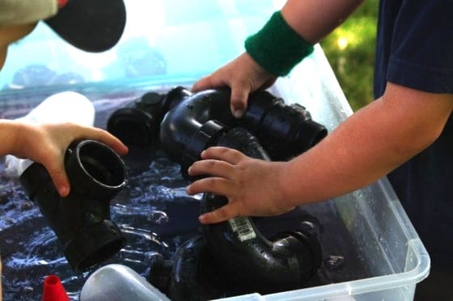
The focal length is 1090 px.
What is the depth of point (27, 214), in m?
1.193
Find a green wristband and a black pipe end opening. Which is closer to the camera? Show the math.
Green wristband: pixel (277, 46), depth ≈ 124.4 cm
Black pipe end opening: pixel (94, 246), depth ≈ 107.0 cm
Comparison: 107.0 < 124.4
Closer to the camera: black pipe end opening
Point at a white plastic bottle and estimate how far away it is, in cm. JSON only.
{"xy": [53, 115], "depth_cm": 126.8}
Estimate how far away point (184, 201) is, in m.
1.209
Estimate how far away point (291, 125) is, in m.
1.198
